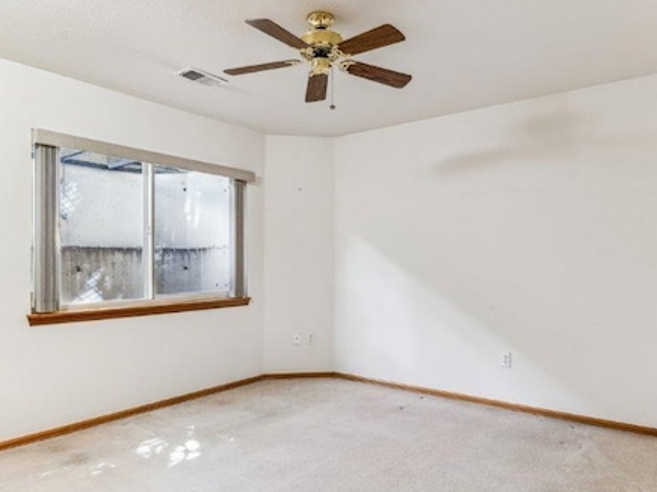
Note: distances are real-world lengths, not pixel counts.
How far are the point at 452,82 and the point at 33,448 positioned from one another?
3695 millimetres

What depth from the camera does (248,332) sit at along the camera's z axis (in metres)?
4.78

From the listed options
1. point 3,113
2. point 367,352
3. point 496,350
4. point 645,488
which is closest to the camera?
point 645,488

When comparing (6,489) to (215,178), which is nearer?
(6,489)

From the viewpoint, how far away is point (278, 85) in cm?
358

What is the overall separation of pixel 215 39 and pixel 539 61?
2.00 metres

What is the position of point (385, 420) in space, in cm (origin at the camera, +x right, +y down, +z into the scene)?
(43, 130, 362)

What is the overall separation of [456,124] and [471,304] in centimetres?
155

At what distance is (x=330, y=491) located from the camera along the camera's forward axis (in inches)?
98.0

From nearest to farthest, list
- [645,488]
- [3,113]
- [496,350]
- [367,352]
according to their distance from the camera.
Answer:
[645,488], [3,113], [496,350], [367,352]

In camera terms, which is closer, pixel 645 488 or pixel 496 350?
pixel 645 488

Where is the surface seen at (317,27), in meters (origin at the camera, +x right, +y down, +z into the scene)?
(-0.05, -1.12, 2.59)

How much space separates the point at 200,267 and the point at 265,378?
1267 millimetres

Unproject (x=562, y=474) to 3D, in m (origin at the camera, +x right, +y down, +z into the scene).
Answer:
(1.30, 1.27, 2.67)

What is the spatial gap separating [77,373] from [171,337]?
781mm

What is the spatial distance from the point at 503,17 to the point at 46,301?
10.8 ft

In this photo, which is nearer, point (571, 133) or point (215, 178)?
point (571, 133)

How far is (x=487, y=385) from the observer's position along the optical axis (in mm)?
4032

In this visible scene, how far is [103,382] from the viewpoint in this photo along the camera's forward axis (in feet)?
12.1

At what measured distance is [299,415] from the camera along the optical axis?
12.2 feet

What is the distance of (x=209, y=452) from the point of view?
3.02 meters

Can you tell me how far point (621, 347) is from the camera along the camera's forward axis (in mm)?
3419

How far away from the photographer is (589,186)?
3.59m
